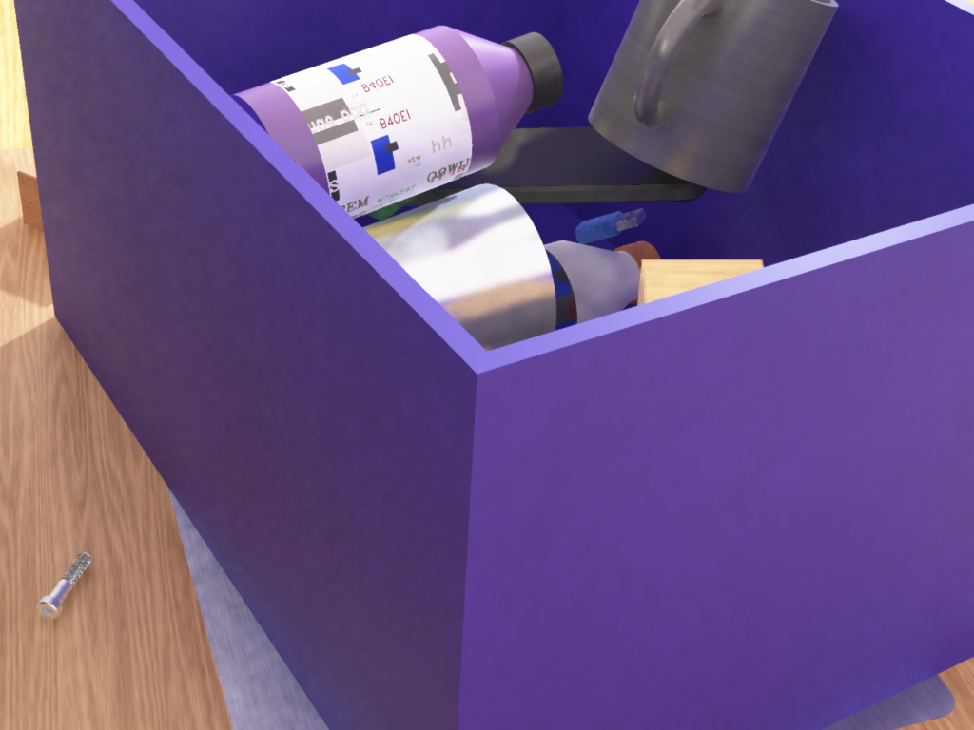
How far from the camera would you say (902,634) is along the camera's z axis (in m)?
0.60

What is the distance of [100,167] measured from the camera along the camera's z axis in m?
0.66

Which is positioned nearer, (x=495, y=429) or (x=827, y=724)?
(x=495, y=429)

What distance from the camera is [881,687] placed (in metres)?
0.61

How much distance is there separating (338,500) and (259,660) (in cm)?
13.0

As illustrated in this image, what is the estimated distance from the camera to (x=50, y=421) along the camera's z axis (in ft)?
2.42

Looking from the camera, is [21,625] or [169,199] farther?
[21,625]

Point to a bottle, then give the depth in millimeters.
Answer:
(406,112), 590 millimeters

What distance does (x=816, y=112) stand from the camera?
70.9 cm

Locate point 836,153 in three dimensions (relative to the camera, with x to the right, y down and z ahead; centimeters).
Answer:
(15.5, -9.4, 70.4)

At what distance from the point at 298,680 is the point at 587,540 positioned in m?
0.19

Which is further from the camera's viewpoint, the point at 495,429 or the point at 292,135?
the point at 292,135

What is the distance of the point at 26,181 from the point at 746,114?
41.6 centimetres

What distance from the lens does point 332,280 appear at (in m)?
0.47

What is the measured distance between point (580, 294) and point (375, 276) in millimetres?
331

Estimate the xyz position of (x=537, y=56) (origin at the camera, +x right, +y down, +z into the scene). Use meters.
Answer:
(0.020, -0.122, 0.629)

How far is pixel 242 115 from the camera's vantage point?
0.52m

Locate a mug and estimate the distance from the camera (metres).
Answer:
[708, 84], 0.625 metres

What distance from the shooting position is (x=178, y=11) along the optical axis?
74.5 centimetres
